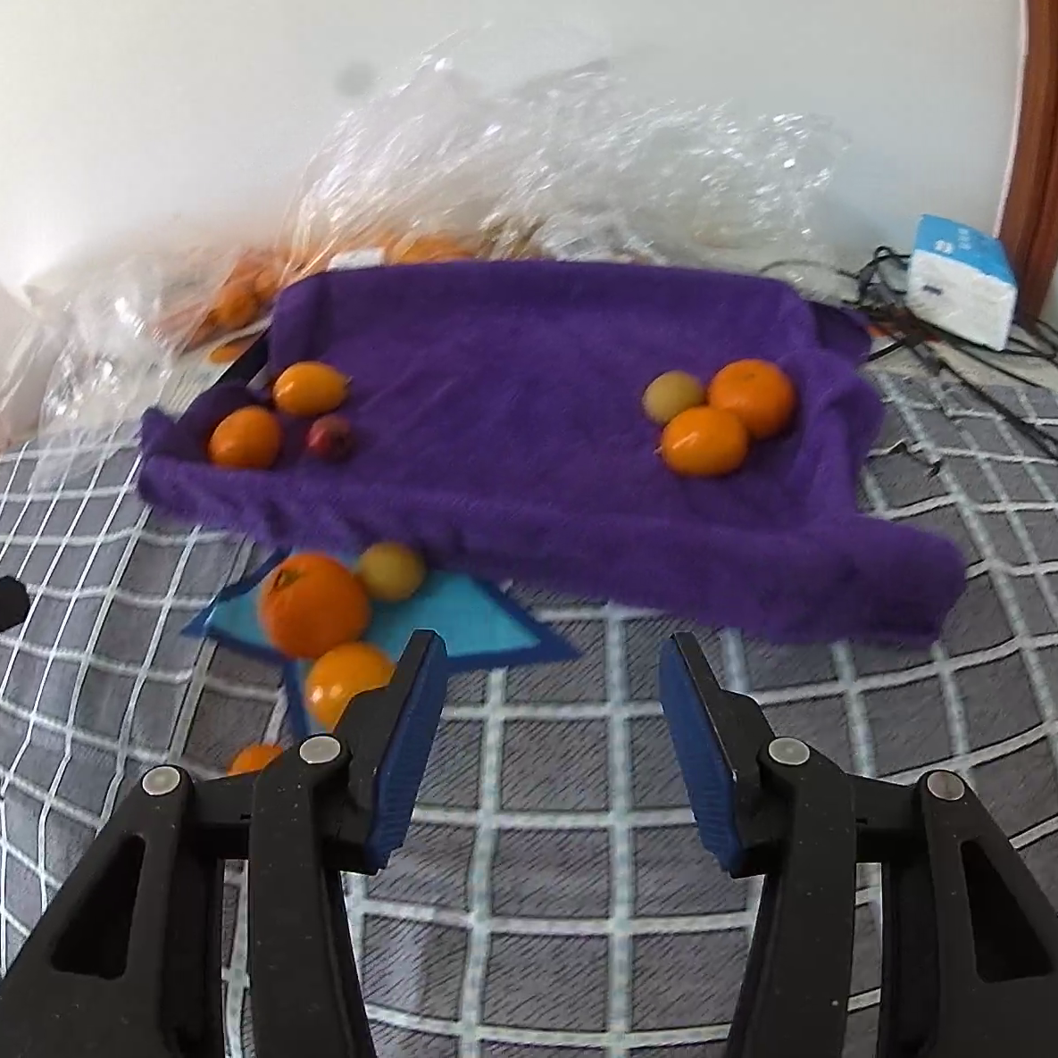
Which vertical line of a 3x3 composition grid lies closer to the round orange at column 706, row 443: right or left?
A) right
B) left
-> A) right
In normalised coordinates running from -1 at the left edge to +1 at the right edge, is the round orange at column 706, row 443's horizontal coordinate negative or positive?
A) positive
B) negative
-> A) positive
